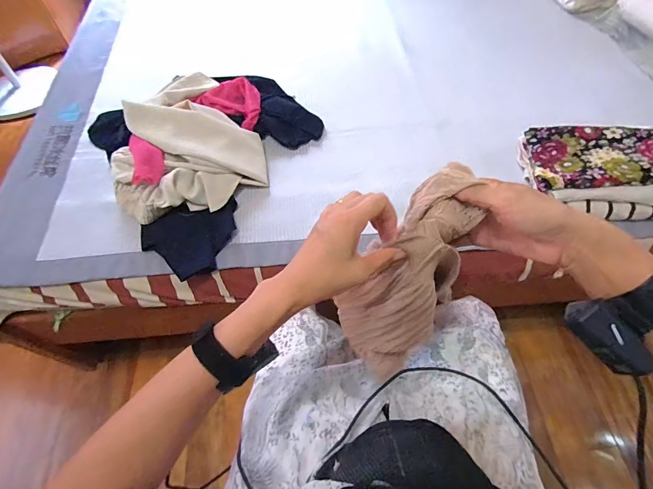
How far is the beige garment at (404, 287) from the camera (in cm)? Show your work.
Opposite edges: (480, 180), (352, 348)
True size ≈ 26.5 cm
Size in pixels = √((480 − 352)² + (348 − 180)²) = 211 px
Focal length ≈ 360 px
Depth = focal length × true size / size in pixels = 360 × 26.5 / 211 = 45.2 cm
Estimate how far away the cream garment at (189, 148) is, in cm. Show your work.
Opposite edges: (115, 199), (260, 138)
True size ≈ 32.7 cm
Size in pixels = √((260 − 115)² + (199 − 138)²) = 157 px
Depth = focal length × true size / size in pixels = 360 × 32.7 / 157 = 75.0 cm
